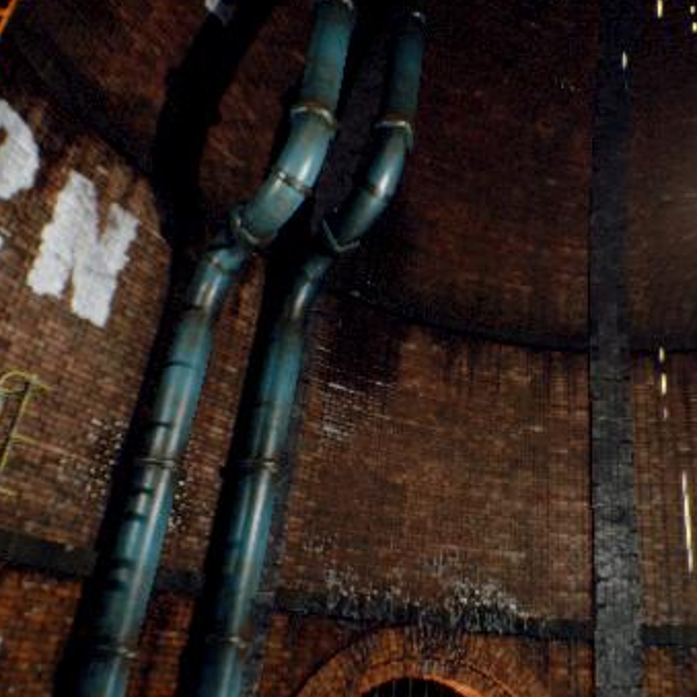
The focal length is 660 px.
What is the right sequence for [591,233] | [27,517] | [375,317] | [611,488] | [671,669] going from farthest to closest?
[591,233] > [375,317] > [611,488] > [671,669] > [27,517]

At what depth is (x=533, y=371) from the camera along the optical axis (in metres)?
11.4

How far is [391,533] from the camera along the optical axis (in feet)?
31.9

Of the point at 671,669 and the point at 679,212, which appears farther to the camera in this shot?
the point at 679,212

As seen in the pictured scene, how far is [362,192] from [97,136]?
10.4 feet

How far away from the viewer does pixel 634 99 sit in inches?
482

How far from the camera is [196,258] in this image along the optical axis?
31.8ft

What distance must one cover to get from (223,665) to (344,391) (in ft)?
14.2

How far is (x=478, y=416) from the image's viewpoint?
35.7 ft

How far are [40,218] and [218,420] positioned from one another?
9.97 feet

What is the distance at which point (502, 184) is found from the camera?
12.6 metres

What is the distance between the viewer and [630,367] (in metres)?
11.1

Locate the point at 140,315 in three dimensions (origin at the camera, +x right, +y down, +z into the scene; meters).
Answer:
(-2.47, -0.35, 8.85)

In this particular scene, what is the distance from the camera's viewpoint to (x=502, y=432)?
1079cm

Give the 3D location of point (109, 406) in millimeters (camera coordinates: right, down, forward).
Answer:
(-2671, 716, 8225)

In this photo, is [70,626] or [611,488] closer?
[70,626]

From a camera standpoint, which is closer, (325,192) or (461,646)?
(461,646)

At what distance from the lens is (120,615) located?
7058 millimetres

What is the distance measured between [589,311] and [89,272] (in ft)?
26.6

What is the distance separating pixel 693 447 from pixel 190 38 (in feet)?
32.0

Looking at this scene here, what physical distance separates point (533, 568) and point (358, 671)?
122 inches

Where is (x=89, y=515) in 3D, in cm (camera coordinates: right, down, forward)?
(-277, 187, 771)

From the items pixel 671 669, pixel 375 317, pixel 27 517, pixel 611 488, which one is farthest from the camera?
pixel 375 317
